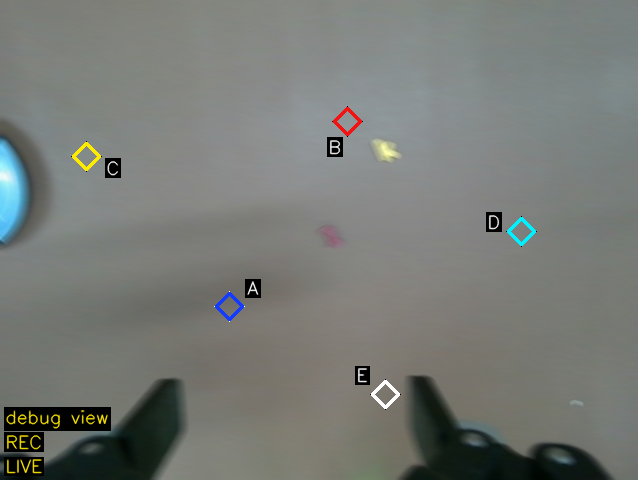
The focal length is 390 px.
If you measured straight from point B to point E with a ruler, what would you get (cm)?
44 centimeters
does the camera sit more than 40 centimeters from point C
Yes
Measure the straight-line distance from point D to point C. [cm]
66 centimeters
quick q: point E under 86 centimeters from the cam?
Yes
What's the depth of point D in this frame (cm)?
61 centimeters
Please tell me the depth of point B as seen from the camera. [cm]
56 centimeters
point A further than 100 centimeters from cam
No
